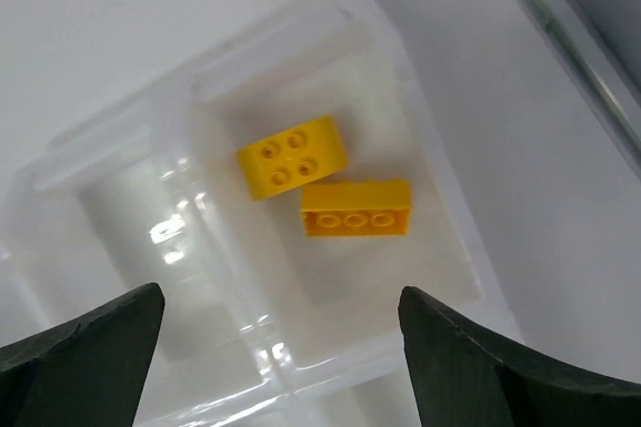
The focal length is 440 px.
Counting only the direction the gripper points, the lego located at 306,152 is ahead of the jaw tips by 11.2 centimeters.
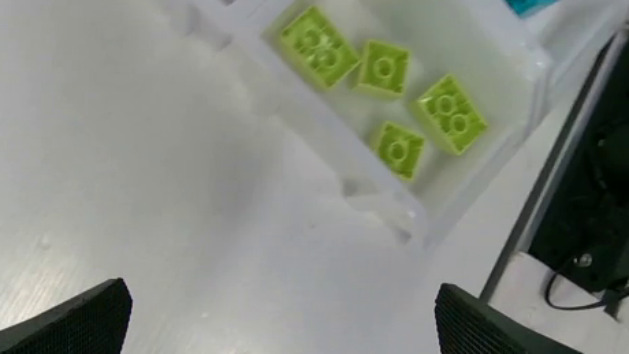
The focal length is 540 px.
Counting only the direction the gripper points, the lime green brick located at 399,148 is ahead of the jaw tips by 18.7 centimeters.
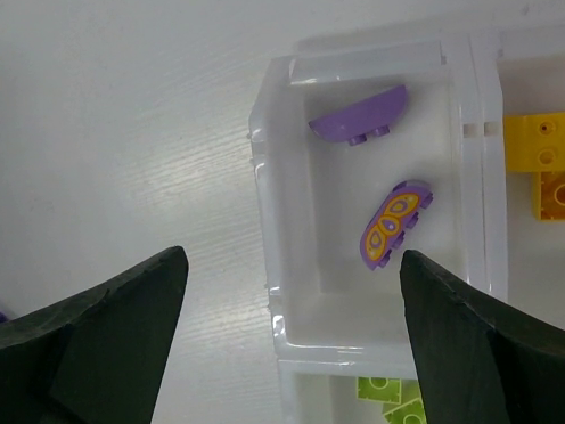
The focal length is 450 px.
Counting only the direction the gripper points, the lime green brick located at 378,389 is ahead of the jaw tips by 1.8 centimeters.
